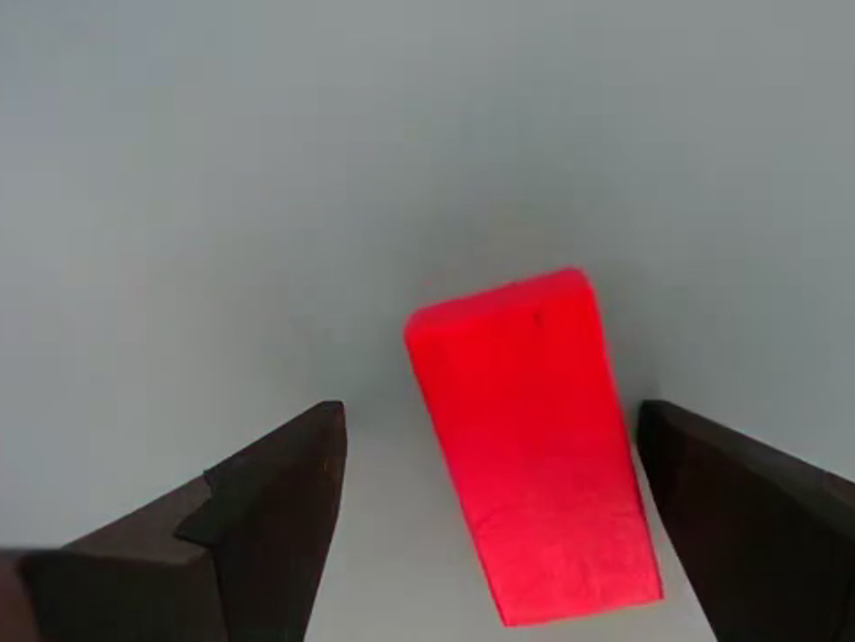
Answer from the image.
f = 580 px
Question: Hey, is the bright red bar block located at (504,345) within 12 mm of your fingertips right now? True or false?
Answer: False

